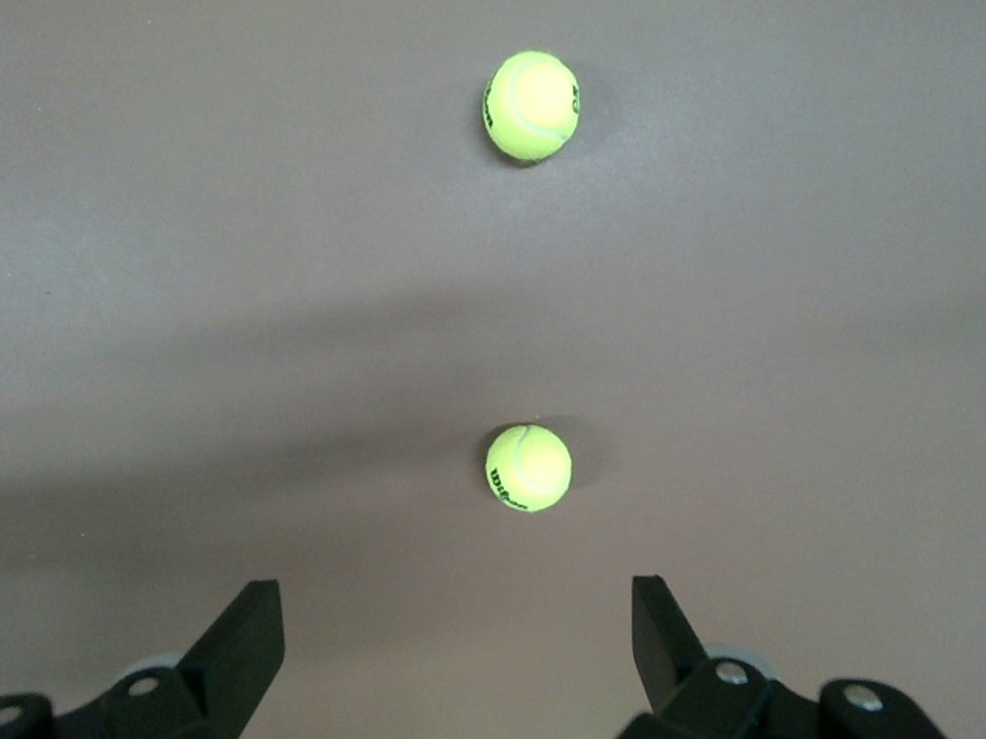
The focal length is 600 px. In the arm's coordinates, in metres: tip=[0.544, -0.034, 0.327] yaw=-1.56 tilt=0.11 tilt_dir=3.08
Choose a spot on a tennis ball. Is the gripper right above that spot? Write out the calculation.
Tennis ball: pixel (532, 93)
Where the gripper would land: (482, 354)
Gap right in the image ≈ 0.036 m
Gap up in the image ≈ 0.185 m
Image right, in the arm's axes = (cos(yaw), sin(yaw)) = (cos(-1.56), sin(-1.56)) = (0.011, -1.000)
Image up, in the arm's axes = (-sin(yaw), cos(yaw)) = (1.000, 0.011)
Move = gap right × image right + gap up × image up = 0.036 × (0.011, -1.000) + 0.185 × (1.000, 0.011) = (0.185, -0.034) m
Target = tip + move = (0.544, -0.034) + (0.185, -0.034) = (0.729, -0.068) m
Distance to move = √(0.185² + (-0.034)²) = 0.188 m
Lined up (within 0.02 m)? 0.188 ≥ 0.02, so no
